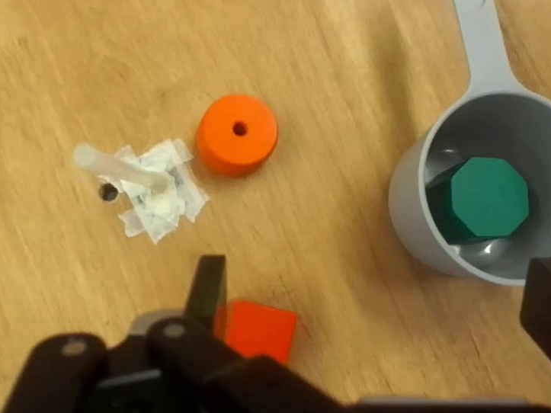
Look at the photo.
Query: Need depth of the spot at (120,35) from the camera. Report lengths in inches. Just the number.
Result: 11.2
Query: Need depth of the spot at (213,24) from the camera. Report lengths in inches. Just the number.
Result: 11.5
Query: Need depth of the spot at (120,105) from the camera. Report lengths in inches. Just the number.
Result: 11.0
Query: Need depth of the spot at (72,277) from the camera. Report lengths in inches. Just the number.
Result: 10.3
